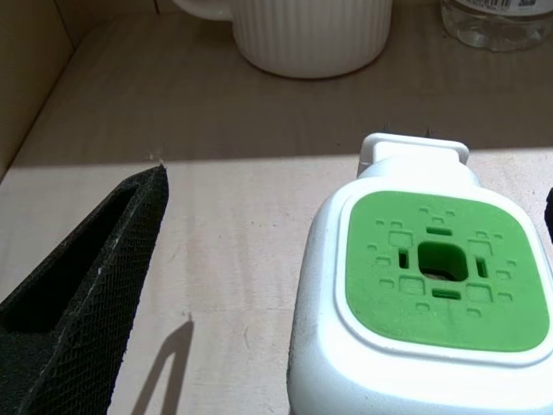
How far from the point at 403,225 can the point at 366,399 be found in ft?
0.105

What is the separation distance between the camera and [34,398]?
6.7 centimetres

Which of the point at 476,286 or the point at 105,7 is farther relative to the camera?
the point at 105,7

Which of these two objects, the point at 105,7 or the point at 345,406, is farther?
the point at 105,7

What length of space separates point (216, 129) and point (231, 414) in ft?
0.456

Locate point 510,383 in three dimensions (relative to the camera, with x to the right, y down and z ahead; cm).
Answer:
(3.6, 2.7, 7.5)

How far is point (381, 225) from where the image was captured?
0.093 metres

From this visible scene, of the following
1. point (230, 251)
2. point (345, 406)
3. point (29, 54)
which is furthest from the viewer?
point (29, 54)

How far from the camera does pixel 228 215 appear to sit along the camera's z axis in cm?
20.9

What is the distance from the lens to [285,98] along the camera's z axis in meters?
0.263

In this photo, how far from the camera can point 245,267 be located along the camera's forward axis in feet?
0.624

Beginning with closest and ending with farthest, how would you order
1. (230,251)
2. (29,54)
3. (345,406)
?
(345,406), (230,251), (29,54)

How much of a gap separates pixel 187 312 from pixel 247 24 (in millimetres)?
156

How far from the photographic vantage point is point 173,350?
0.169m

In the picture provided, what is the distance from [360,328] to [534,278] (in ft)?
0.107

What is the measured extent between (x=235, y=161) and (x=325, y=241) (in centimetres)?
14.3

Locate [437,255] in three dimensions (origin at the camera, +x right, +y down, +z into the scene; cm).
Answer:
(3.0, 0.9, 9.1)

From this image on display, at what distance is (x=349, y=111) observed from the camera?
0.253 meters

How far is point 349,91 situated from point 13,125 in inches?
6.38

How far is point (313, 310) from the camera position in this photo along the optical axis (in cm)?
8.5

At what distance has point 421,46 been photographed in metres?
0.290

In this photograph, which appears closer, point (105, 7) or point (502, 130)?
point (502, 130)

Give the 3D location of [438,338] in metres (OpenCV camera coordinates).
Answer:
(0.025, 0.021, 0.078)
